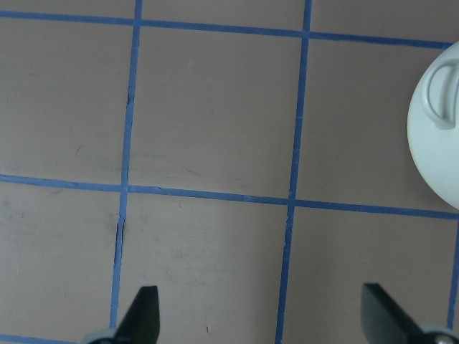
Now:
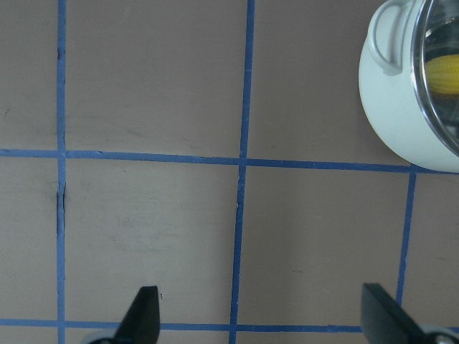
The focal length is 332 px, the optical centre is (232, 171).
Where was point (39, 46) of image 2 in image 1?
[112, 91]
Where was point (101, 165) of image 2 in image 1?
[159, 200]
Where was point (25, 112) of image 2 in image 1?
[95, 149]
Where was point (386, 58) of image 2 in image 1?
[439, 113]
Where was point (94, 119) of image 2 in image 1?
[155, 157]
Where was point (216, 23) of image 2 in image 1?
[271, 74]
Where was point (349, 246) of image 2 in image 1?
[396, 290]
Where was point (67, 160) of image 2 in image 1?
[128, 194]
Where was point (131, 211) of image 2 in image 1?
[184, 244]
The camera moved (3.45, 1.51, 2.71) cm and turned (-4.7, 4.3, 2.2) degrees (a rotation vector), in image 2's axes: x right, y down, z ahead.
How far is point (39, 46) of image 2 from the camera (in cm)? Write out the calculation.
Same point in image 1: (112, 91)
Lens distortion: small
With the camera's turn undone = (112, 91) rotated by (4.7, -4.3, -2.2) degrees = (76, 64)
Parallax in x = 76 − 39 = 37 px
Pixels from centre = 76 − 232 = -156 px
Depth = (focal length × move right − pixels from centre × move ahead) ÷ parallax = (332 × 3.45 − (-156) × 2.71) ÷ 37 = (1145.4 − (-422.76)) ÷ 37 = 1568.16 ÷ 37 = 42.4 cm
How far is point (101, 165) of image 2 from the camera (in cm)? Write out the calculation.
Same point in image 1: (159, 200)
Lens distortion: small
With the camera's turn undone = (159, 200) rotated by (4.7, -4.3, -2.2) degrees = (133, 176)
Parallax in x = 133 − 101 = 32 px
Pixels from centre = 133 − 232 = -99 px
Depth = (focal length × move right − pixels from centre × move ahead) ÷ parallax = (332 × 3.45 − (-99) × 2.71) ÷ 32 = (1145.4 − (-268.29)) ÷ 32 = 1413.69 ÷ 32 = 44.2 cm
